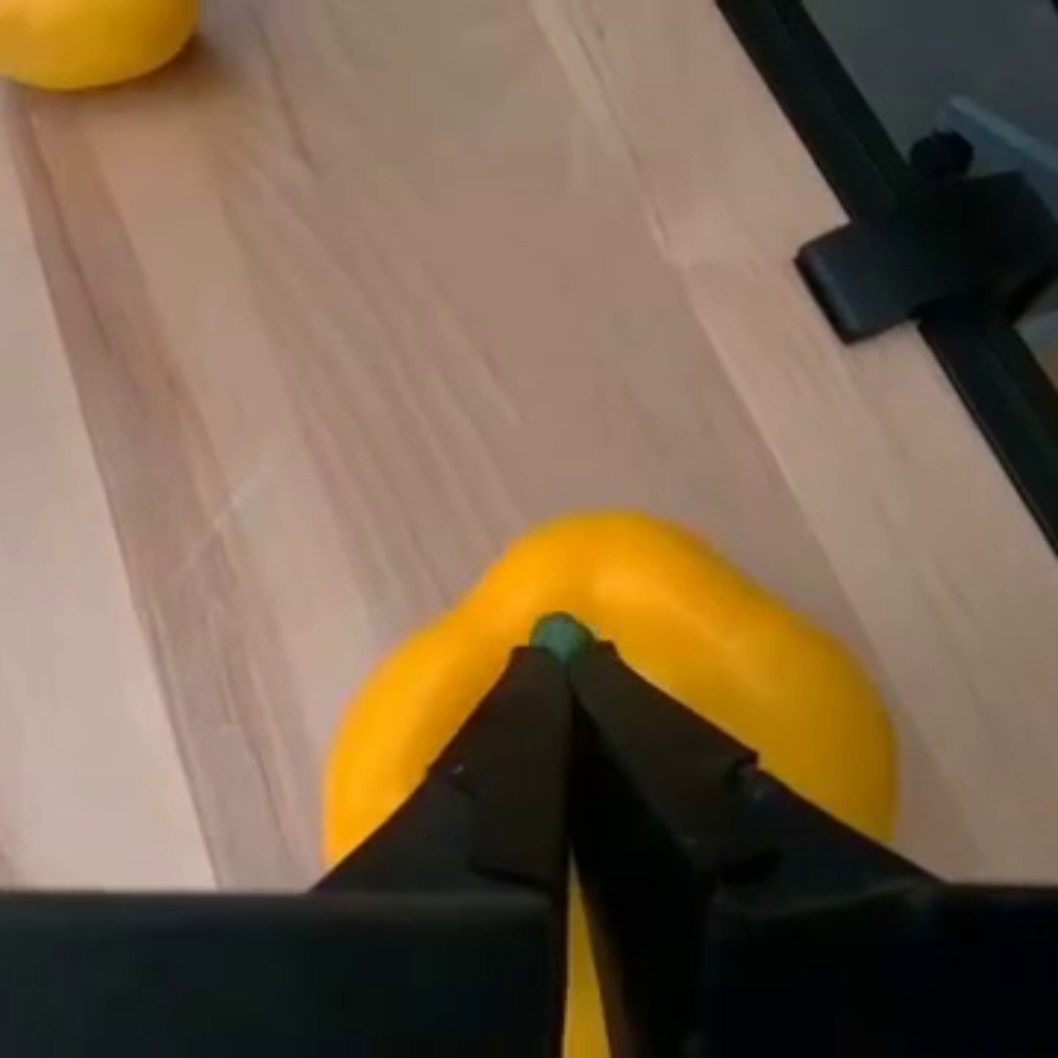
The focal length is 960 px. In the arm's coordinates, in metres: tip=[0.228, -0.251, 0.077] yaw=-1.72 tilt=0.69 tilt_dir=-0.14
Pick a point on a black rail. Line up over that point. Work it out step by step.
Black rail: pixel (1047, 504)
Going straight down, the gripper lands at: (522, 780)
Error right in the picture ≈ 0.114 m
Error up in the picture ≈ 0.057 m
Picture right, in the arm's axes = (cos(yaw), sin(yaw)) = (cos(-1.72), sin(-1.72)) = (-0.149, -0.989)
Picture up, in the arm's axes = (-sin(yaw), cos(yaw)) = (0.989, -0.149)
Move = error right · picture right + error up · picture up = 0.114 · (-0.149, -0.989) + 0.057 · (0.989, -0.149) = (0.039, -0.121) m
New position = tip + move = (0.228, -0.251) + (0.039, -0.121) = (0.267, -0.372) m
Distance to move = √(0.039² + (-0.121)²) = 0.127 m
Lined up to begin with (within 0.02 m)? 0.127 ≥ 0.02, so no
